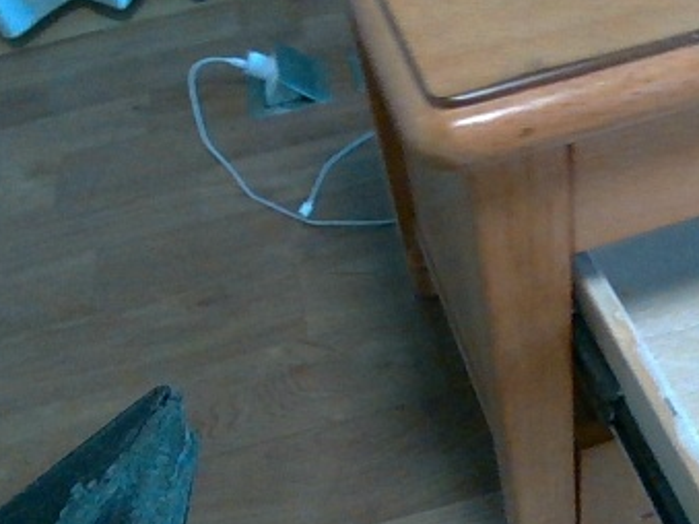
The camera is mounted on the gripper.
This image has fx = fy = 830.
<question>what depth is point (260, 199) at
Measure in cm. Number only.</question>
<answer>107.2</answer>
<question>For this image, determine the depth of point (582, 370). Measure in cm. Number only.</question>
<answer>38.3</answer>
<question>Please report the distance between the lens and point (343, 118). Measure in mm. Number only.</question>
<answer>1160</answer>
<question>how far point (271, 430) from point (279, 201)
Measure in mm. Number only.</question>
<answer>338</answer>
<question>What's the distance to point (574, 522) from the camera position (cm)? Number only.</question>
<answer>51.5</answer>
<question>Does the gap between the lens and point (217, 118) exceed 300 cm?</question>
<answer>no</answer>
